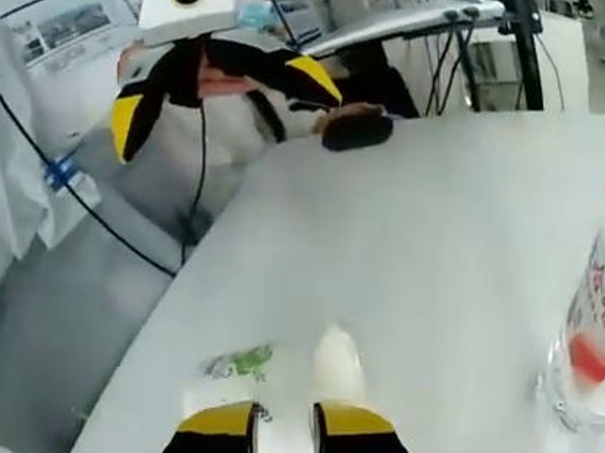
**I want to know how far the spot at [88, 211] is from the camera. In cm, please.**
28.0 cm

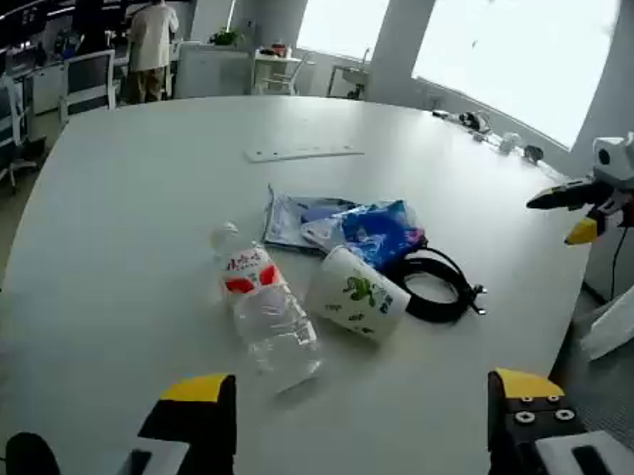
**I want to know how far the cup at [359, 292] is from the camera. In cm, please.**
24.7 cm

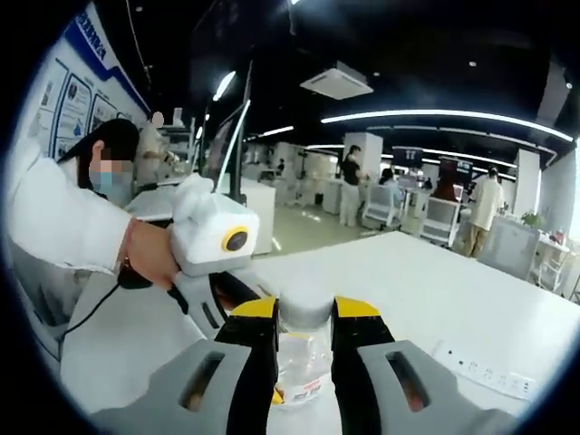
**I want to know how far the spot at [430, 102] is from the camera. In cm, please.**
257.6 cm

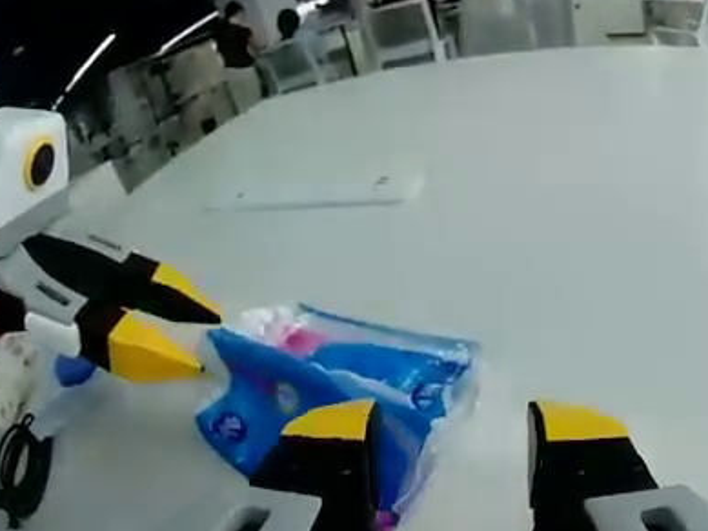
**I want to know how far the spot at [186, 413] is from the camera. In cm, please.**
21.6 cm

